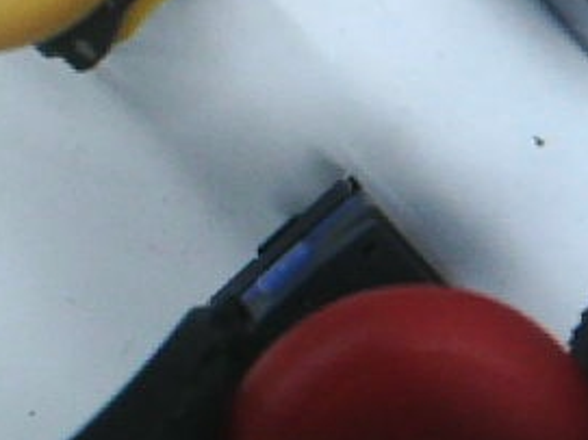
The camera sees the spot at pixel column 79, row 63 at a depth of 14.2 cm.
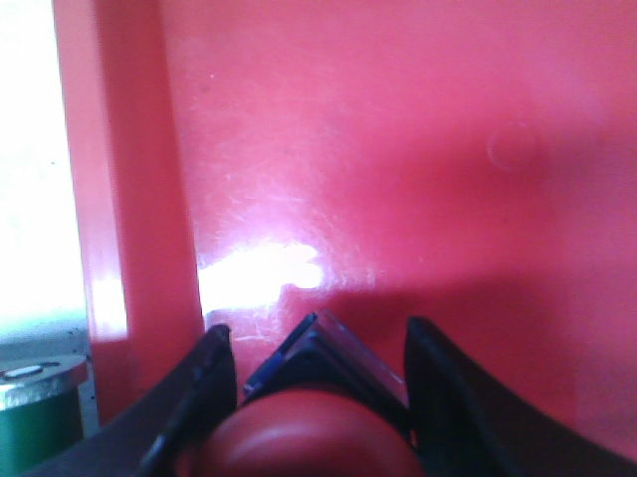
The camera sees the red button seen at column 304, row 435 at a depth of 8.7 cm.
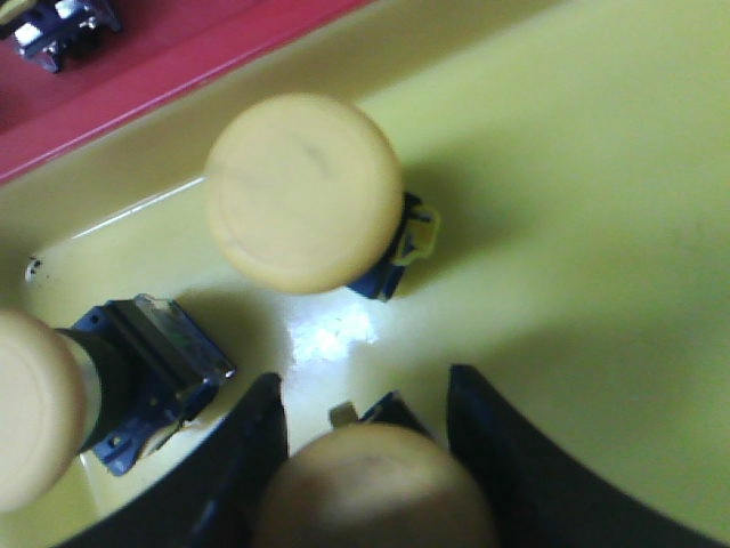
The camera sees the yellow tray seen at column 570, row 228 at a depth of 17.0 cm.
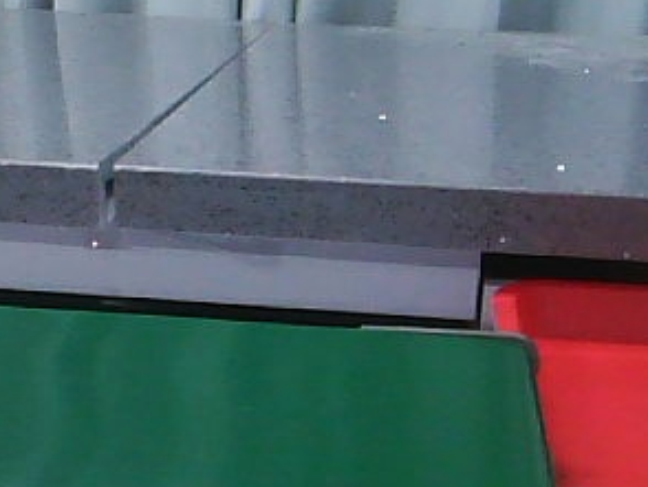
The camera sees the spot at pixel column 236, row 256 at a depth of 65.0 cm.
